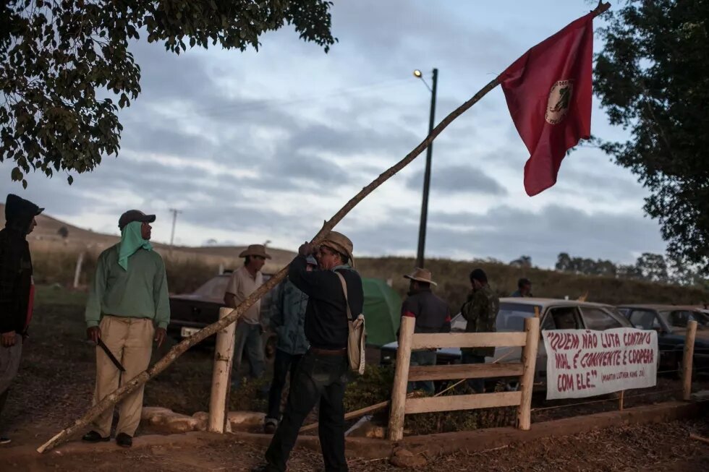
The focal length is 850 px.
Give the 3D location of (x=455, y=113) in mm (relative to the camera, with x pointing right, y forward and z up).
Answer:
(794, 6656, 968)

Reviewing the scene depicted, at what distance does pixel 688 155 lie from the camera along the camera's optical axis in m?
16.9

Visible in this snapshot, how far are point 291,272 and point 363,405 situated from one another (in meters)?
2.46

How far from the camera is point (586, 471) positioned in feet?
25.1

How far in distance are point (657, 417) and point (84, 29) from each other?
7855 mm

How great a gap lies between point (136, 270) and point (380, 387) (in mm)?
2616

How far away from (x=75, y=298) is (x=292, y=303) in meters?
20.6

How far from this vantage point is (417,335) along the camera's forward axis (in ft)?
24.7

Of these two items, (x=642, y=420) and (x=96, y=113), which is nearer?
(x=96, y=113)

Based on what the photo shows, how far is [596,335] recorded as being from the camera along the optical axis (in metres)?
9.81

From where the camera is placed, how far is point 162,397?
31.4ft

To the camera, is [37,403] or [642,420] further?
[642,420]

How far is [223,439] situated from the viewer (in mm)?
6996

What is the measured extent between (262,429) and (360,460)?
1291 millimetres

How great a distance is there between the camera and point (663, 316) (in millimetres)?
16891

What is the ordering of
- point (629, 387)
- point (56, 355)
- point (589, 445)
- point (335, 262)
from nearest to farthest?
point (335, 262), point (589, 445), point (629, 387), point (56, 355)

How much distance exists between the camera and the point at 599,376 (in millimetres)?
9883

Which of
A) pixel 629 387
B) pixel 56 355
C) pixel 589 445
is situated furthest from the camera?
pixel 56 355

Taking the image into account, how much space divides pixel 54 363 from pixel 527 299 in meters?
6.76

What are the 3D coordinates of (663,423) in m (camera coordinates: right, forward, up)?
(3.77, 10.32, -2.30)

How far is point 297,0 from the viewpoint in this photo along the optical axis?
1074cm

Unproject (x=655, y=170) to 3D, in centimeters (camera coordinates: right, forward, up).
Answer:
(657, 1848, 144)

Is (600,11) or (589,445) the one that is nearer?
(600,11)
